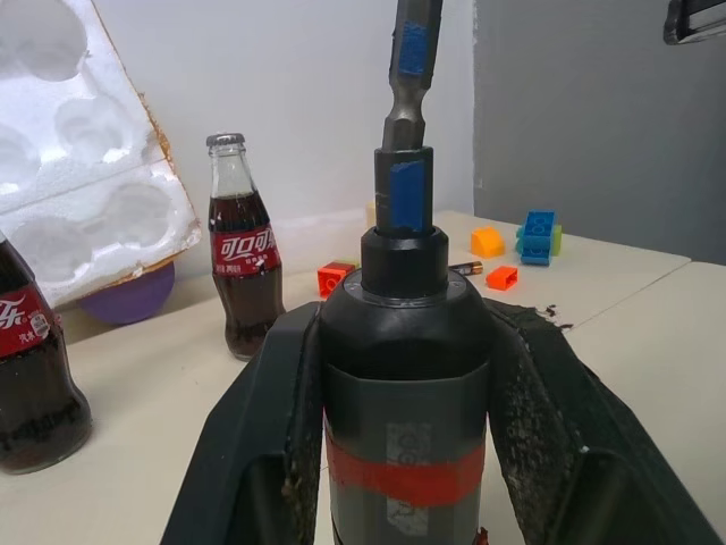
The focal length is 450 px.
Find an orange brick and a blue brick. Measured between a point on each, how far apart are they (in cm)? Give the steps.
Orange brick: pixel (488, 243), depth ≈ 55.6 cm
Blue brick: pixel (538, 235), depth ≈ 51.2 cm
Offset in the image plane ≈ 4.6 cm
Depth offset = 55.6 - 51.2 = 4.4 cm
Total distance = √(offset in the image plane² + depth offset²) = √(4.6² + 4.4²) = 6.4 cm
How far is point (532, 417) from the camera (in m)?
0.068
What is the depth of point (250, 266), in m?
0.355
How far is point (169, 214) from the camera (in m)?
0.437
